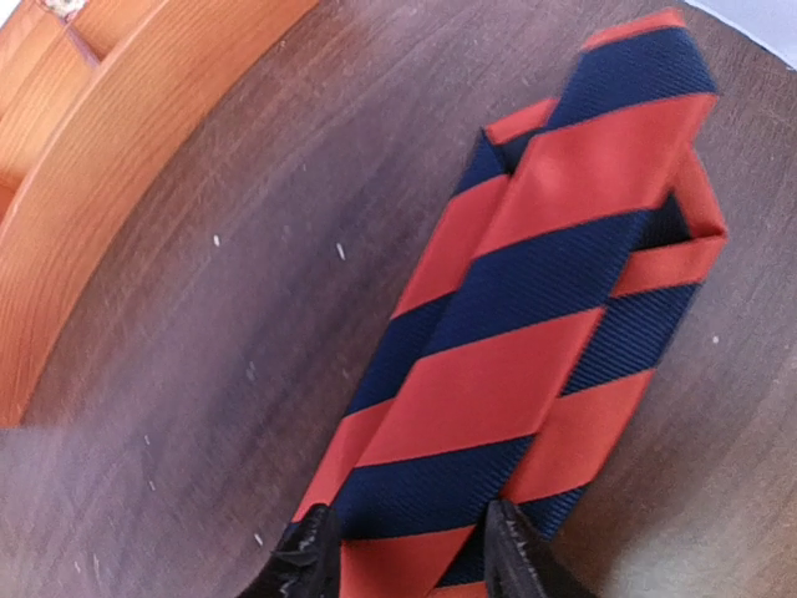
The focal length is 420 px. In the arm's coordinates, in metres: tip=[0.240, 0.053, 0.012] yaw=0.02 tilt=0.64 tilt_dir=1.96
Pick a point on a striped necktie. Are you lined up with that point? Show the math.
Striped necktie: pixel (579, 237)
Where the gripper would land if lowered vertically: (410, 523)
Error right in the picture ≈ 0.040 m
Error up in the picture ≈ 0.063 m
Picture right, in the arm's axes = (cos(yaw), sin(yaw)) = (cos(0.02), sin(0.02)) = (1.000, 0.020)
Picture up, in the arm's axes = (-sin(yaw), cos(yaw)) = (-0.020, 1.000)
Move = error right × picture right + error up × picture up = 0.040 × (1.000, 0.020) + 0.063 × (-0.020, 1.000) = (0.039, 0.064) m
New position = tip + move = (0.240, 0.053) + (0.039, 0.064) = (0.279, 0.117) m
Length of the move = √(0.039² + 0.064²) = 0.075 m
Lined up (within 0.02 m)? 0.075 ≥ 0.02, so no
